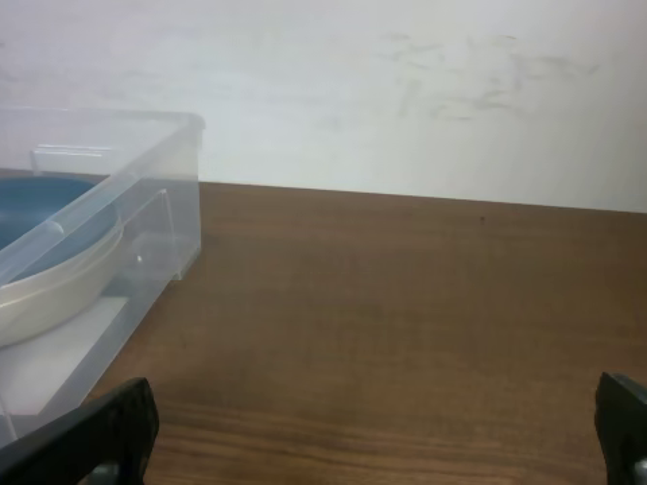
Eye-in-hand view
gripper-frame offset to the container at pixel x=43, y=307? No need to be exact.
22 cm left, 10 cm down and 18 cm forward
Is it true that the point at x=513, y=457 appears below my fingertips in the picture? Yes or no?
yes
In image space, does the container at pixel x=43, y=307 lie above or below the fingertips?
above
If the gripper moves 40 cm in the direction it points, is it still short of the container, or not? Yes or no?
no
